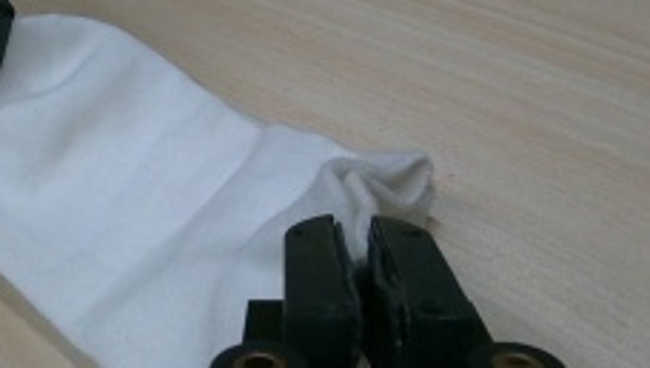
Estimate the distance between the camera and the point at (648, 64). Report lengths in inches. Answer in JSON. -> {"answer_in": 6.9}
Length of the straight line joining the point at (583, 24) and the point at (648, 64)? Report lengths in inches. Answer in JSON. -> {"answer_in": 0.9}
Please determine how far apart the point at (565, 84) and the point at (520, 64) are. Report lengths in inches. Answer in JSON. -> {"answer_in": 0.6}
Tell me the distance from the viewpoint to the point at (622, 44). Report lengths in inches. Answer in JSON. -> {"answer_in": 7.2}
